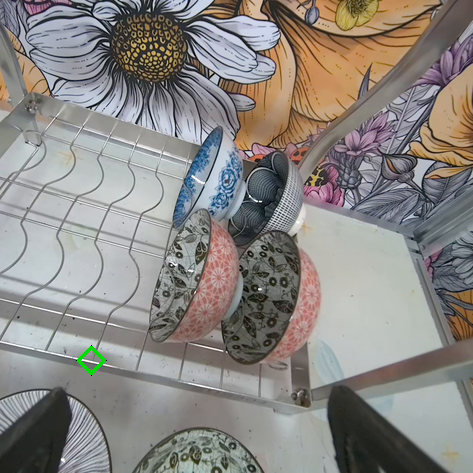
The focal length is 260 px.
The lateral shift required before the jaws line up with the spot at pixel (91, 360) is 4.1 inches to the left.
